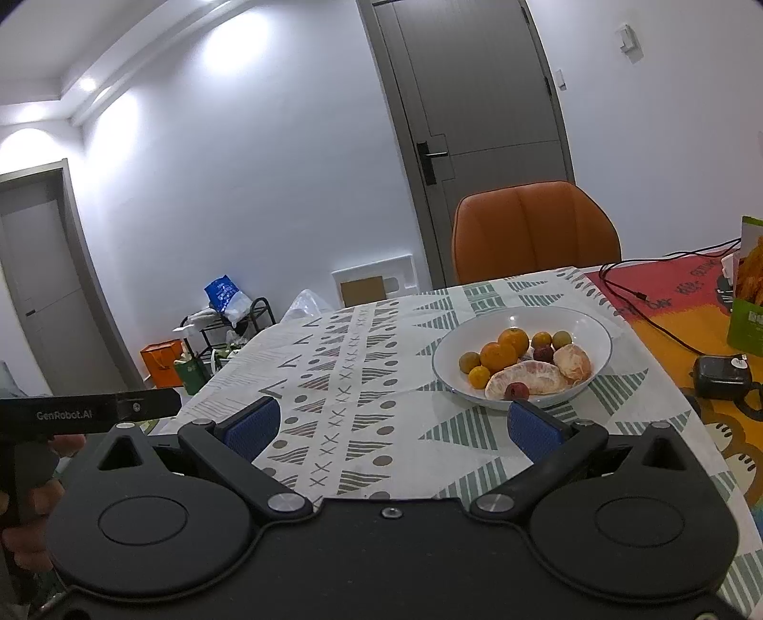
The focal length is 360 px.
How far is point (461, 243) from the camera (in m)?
0.866
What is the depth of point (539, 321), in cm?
44.0
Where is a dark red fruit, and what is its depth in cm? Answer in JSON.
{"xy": [518, 390], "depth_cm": 32.8}
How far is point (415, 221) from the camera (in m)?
1.844
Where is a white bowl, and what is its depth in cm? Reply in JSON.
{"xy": [589, 334], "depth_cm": 37.4}
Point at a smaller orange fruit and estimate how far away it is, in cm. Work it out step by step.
Location: (515, 336)
Edge pixels: (503, 331), (528, 349)
Size in the image = sqrt((528 - 503)^2 + (349 - 331)^2) = 31 px
True size: about 3.7 cm
Distance from the camera = focal length * true size / size in the image = 360 * 3.7 / 31 = 43.0 cm
